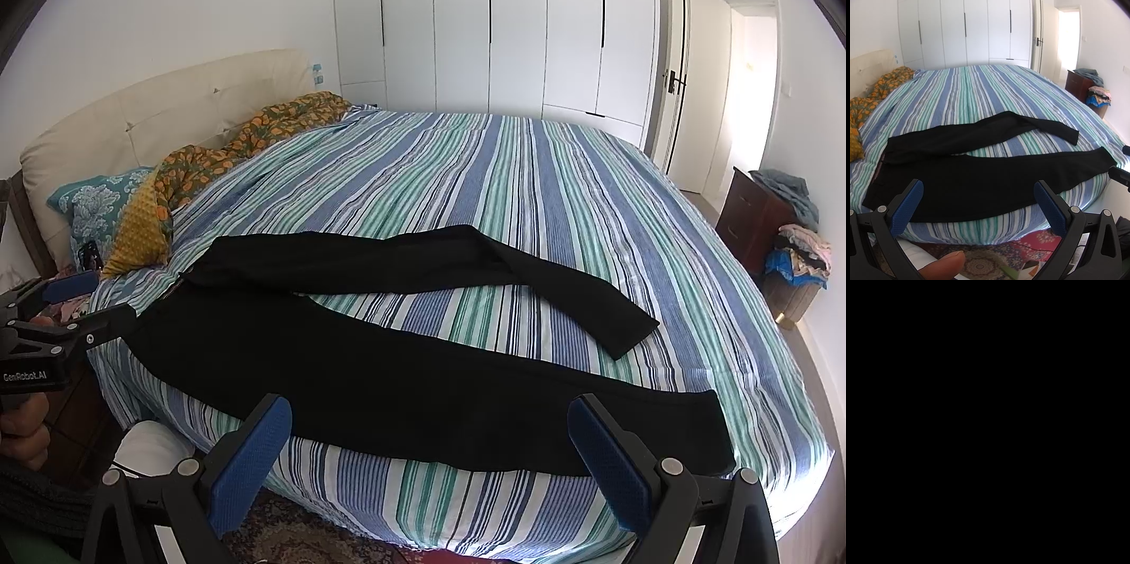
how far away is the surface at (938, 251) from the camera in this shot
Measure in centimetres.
47.9 cm

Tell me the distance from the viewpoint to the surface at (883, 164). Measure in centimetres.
37.2 cm

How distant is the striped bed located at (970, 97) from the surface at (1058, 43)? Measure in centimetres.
310.4 cm

